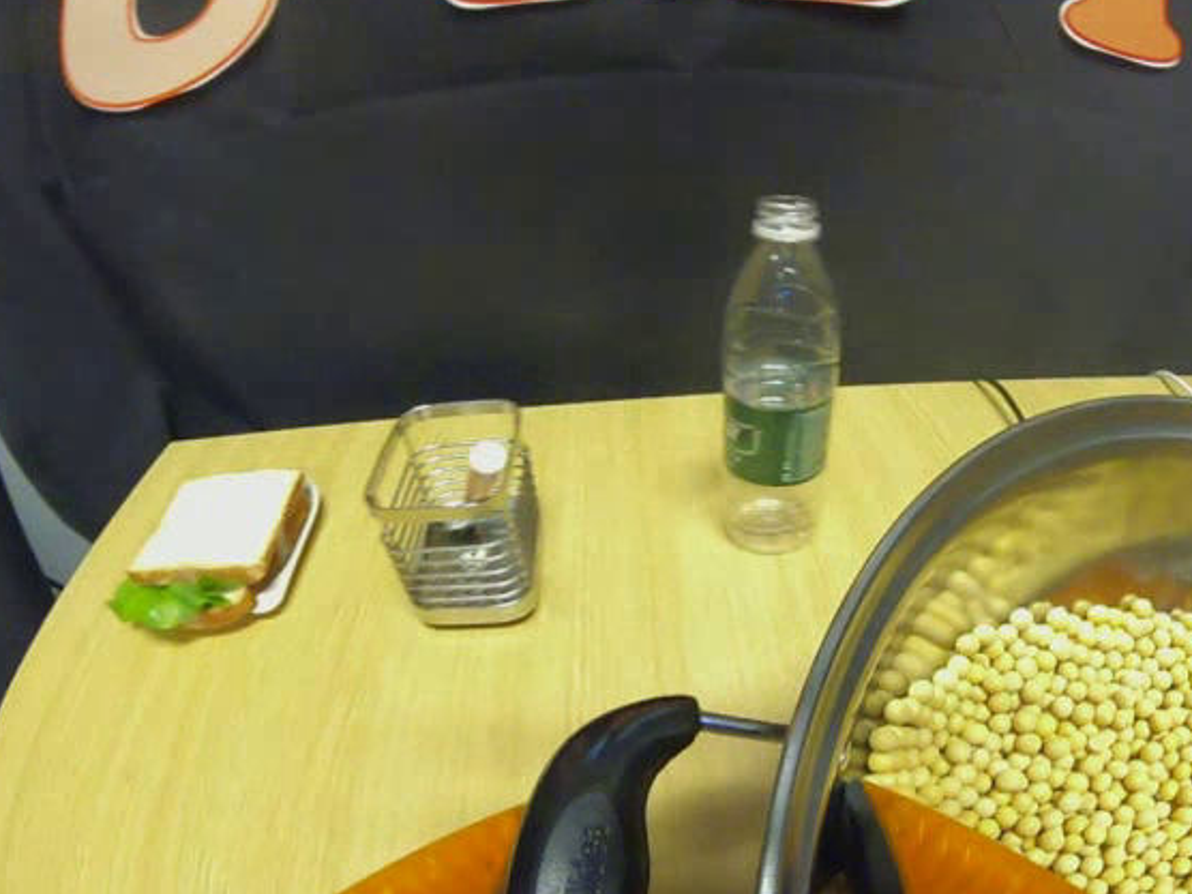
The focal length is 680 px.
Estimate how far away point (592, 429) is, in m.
0.546
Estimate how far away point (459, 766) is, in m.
0.293
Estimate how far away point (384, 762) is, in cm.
29.2
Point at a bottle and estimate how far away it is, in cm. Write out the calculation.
Location: (783, 331)
Edges: (723, 374), (839, 374)
Apparent span = 839 - 723 = 116 px
Physical span ≈ 5.9 cm
Depth = focal length · physical span / apparent span = 680 · 5.9 / 116 = 34.6 cm
